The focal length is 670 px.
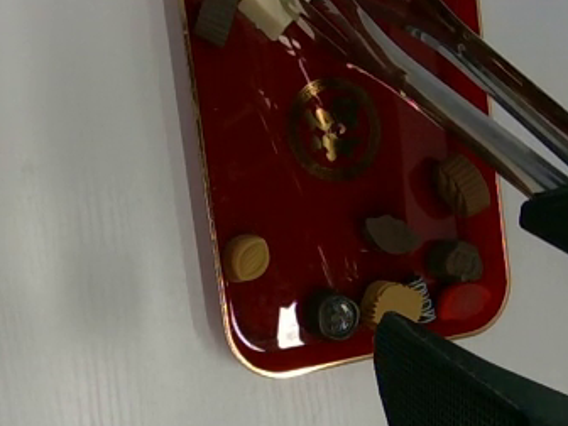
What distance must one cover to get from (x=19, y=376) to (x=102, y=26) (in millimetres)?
169

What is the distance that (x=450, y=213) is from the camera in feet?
1.252

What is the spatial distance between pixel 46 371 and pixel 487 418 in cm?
24.1

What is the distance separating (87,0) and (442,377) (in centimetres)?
26.1

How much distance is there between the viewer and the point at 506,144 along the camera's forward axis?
277 mm

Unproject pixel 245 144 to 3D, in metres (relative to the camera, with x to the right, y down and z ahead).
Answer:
(-0.020, -0.034, 0.337)

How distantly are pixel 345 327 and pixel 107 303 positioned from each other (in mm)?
119

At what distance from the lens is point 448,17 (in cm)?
27.5

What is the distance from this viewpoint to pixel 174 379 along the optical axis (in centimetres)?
31.7

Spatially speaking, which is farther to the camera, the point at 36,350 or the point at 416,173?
the point at 416,173

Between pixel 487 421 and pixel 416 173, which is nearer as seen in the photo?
pixel 487 421

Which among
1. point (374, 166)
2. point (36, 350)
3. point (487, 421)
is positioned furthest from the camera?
point (374, 166)

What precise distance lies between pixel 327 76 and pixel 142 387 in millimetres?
184

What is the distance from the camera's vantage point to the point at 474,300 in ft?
1.225

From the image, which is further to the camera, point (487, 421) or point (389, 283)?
point (389, 283)

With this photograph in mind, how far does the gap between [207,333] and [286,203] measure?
0.254 ft

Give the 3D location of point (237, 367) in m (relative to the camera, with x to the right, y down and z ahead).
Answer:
(-0.024, 0.078, 0.331)

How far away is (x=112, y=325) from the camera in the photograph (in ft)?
1.004

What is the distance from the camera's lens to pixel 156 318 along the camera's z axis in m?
0.315

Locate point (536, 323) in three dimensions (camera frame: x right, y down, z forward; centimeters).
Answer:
(14.5, 6.5, 40.6)

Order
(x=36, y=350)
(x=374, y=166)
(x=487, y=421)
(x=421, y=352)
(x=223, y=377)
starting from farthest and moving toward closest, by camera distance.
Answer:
(x=374, y=166)
(x=223, y=377)
(x=36, y=350)
(x=421, y=352)
(x=487, y=421)

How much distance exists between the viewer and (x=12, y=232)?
29.0cm

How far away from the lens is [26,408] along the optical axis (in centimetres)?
28.8
